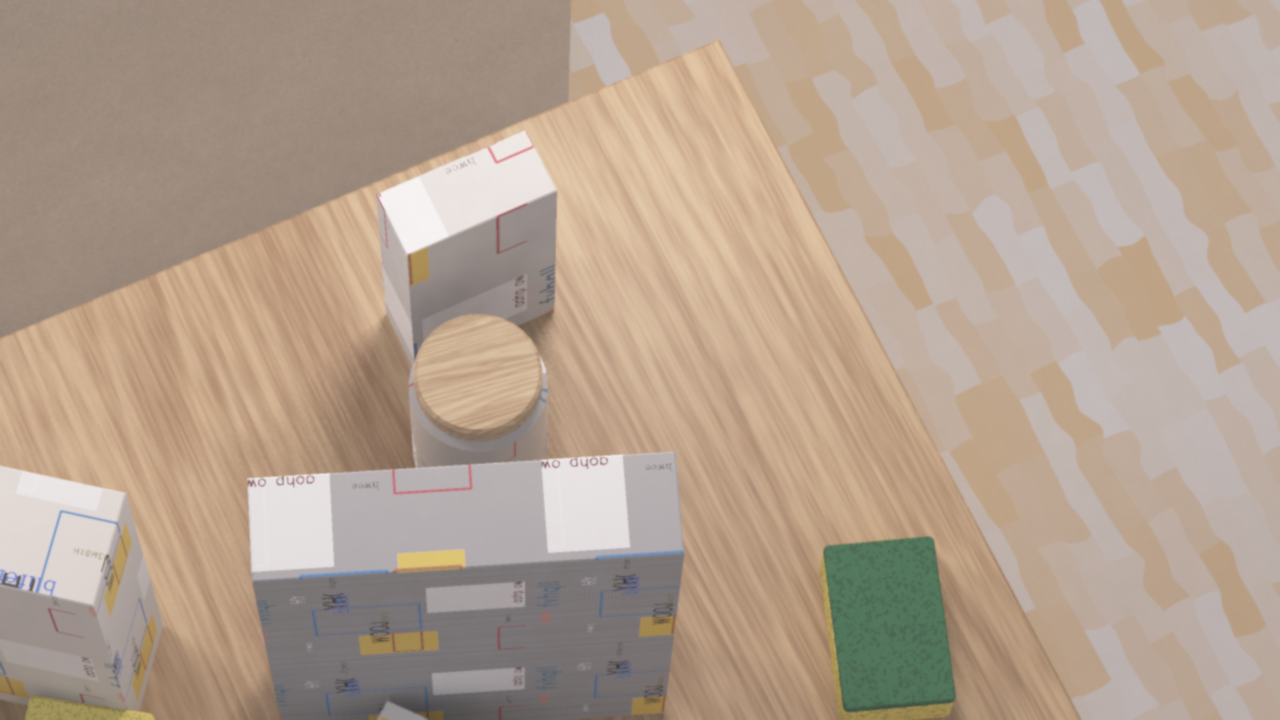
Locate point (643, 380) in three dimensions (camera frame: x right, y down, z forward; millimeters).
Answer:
(2, 11, 2141)

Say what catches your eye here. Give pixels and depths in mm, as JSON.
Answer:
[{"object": "sponge", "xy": [887, 630], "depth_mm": 2057}, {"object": "box", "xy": [471, 588], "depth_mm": 1844}]

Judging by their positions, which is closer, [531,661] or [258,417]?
[531,661]

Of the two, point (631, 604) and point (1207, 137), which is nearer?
point (631, 604)

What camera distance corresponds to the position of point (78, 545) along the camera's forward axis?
1.870 m

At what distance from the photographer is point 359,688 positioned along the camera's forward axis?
198.3 cm

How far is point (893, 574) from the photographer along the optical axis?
6.786 feet

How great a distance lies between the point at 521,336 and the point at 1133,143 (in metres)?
0.979

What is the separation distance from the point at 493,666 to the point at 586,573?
149 mm

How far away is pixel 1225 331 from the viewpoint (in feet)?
9.274

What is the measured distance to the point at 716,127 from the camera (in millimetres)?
2199

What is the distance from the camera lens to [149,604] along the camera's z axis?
2.020 m

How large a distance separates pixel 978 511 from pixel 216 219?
58.7 centimetres

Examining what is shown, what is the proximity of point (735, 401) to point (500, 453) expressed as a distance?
174mm

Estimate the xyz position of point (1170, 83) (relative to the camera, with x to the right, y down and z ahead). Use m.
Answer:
(0.401, -0.209, 2.900)

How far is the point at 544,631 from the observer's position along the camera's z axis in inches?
75.45

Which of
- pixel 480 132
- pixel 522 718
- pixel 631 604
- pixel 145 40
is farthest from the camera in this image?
pixel 480 132

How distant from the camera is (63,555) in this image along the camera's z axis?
6.128ft
